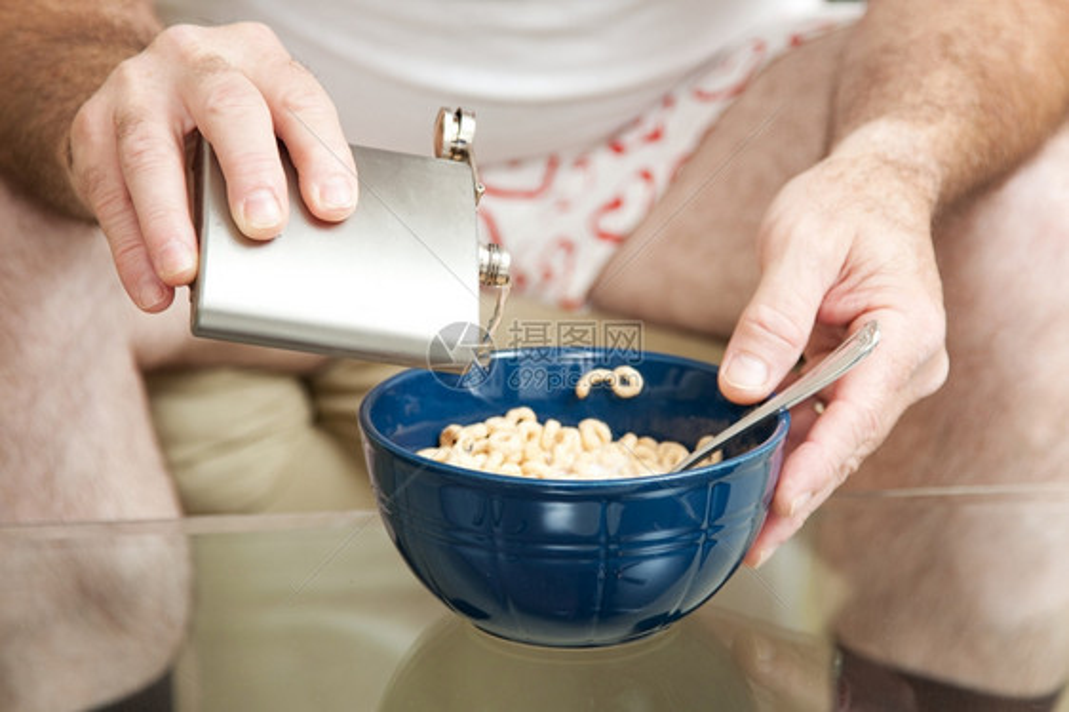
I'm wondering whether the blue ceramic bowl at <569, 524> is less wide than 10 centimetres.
No.
